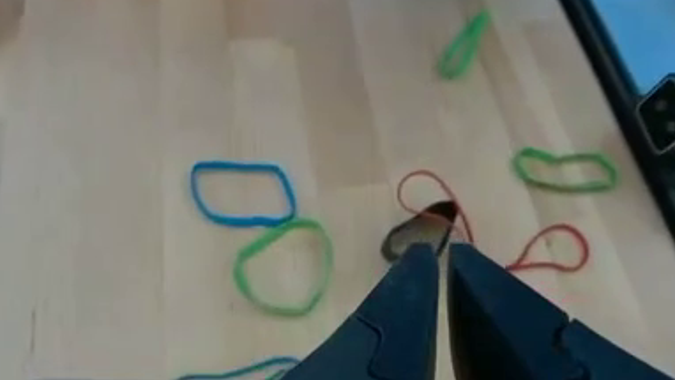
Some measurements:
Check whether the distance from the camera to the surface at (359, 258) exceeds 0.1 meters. yes
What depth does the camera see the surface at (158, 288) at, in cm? 32.6 centimeters
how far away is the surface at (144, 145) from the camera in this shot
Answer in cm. 36.9 centimeters
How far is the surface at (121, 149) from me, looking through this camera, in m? 0.366 meters
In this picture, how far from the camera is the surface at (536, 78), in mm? 432 millimeters
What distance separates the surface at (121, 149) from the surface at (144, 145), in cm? 1.4 centimeters
